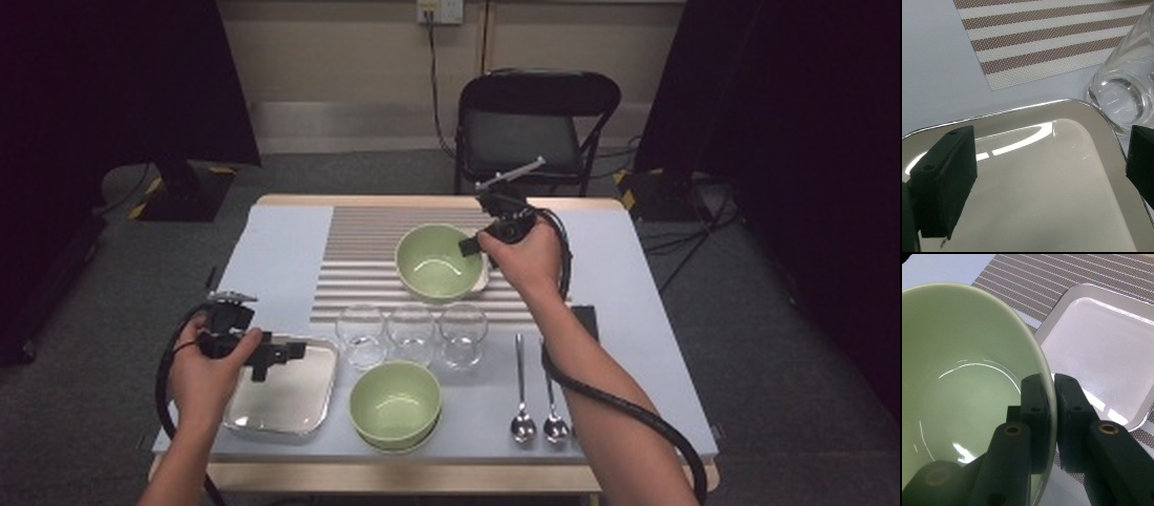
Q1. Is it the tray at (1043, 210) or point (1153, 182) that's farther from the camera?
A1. the tray at (1043, 210)

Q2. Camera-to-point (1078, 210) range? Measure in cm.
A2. 16.0 centimeters

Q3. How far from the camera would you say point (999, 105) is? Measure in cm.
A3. 17.5 centimeters

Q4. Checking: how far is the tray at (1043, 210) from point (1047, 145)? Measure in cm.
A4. 4.5 centimeters

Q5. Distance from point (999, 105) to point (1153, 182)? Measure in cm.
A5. 12.0 centimeters

